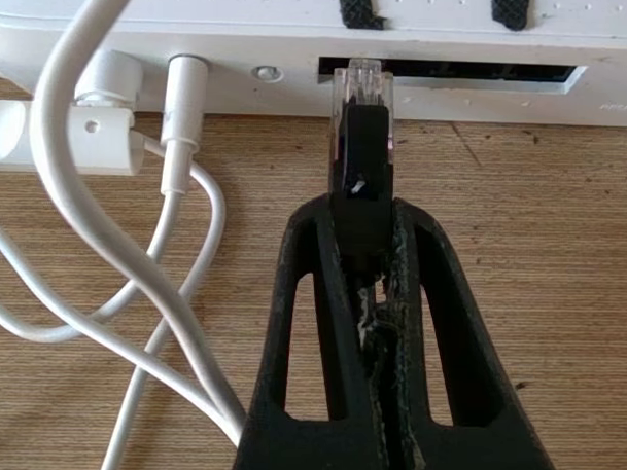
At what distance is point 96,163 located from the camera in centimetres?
13.5

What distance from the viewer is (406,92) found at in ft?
0.503

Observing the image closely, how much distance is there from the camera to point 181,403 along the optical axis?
0.474 feet

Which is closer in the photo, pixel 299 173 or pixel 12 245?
pixel 12 245

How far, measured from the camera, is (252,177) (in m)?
0.162

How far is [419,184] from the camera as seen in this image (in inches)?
6.35

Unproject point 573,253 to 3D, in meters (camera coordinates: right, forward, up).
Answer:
(0.061, 0.157, -0.004)

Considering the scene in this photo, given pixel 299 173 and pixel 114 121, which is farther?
pixel 299 173

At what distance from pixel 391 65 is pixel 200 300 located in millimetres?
68

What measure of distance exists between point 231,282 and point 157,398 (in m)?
0.031

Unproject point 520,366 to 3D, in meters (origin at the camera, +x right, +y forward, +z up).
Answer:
(0.046, 0.148, -0.029)

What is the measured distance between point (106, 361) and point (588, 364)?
0.352 feet

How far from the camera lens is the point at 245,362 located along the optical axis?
0.149m

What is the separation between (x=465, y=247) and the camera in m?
0.157

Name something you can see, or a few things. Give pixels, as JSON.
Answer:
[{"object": "ethernet cable", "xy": [360, 140]}]

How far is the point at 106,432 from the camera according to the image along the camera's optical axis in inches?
5.59

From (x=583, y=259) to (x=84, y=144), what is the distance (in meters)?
0.114
